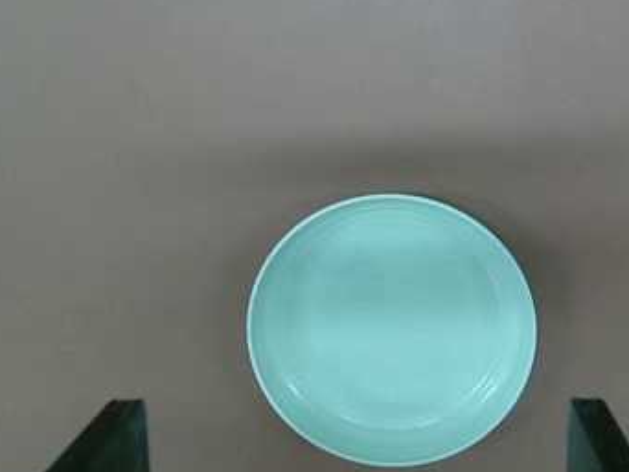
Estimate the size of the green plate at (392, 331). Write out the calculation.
Actual size ≈ 19.7 cm
Edges: (247, 330), (536, 330)
Apparent size = 536 − 247 = 289 px
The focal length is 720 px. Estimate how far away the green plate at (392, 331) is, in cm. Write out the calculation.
Distance from the camera = focal length × actual size ÷ apparent size = 720 × 19.7 ÷ 289 = 49.1 cm
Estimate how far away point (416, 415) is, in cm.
51.1
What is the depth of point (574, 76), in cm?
48.0
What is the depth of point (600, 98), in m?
0.481
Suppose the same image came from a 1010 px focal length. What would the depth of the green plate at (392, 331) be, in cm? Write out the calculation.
Distance from the camera = focal length × actual size ÷ apparent size = 1010 × 19.7 ÷ 289 = 68.8 cm
